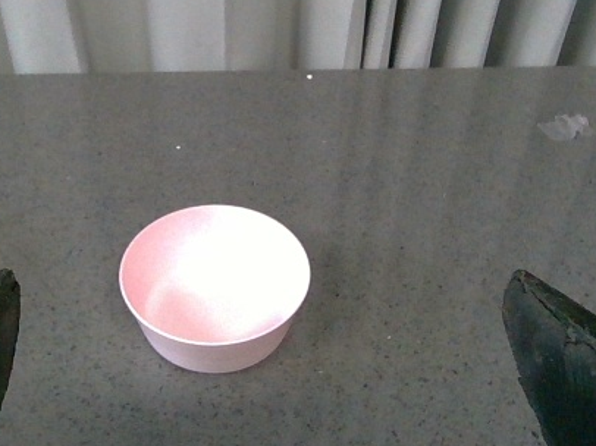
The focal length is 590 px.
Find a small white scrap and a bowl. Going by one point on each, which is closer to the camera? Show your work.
Small white scrap: pixel (567, 126), depth ≈ 60.8 cm
Bowl: pixel (215, 276), depth ≈ 41.7 cm
Comparison: 41.7 < 60.8
Closer: bowl
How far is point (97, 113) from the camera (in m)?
0.652
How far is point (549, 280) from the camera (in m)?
0.419
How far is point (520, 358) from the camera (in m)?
0.095
